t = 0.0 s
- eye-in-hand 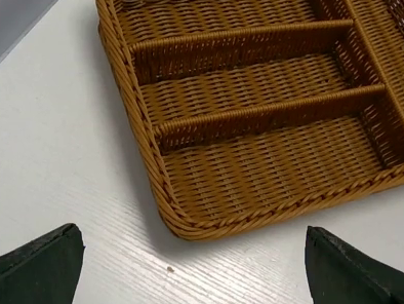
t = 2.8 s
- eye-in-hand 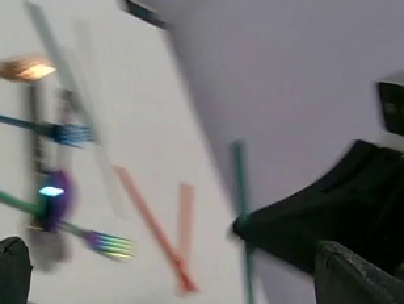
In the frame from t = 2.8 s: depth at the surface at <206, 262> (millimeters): 729
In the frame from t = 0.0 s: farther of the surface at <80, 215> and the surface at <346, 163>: surface at <346, 163>
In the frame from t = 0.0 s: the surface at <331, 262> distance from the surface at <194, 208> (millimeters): 274
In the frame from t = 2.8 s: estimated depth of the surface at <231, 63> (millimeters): 954
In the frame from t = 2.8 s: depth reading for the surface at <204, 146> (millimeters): 890
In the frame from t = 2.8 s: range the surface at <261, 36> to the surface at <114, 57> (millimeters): 292
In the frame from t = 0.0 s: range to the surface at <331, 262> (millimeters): 113
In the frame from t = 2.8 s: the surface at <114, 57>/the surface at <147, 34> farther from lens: surface at <147, 34>
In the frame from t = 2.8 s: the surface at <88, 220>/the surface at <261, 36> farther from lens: surface at <261, 36>
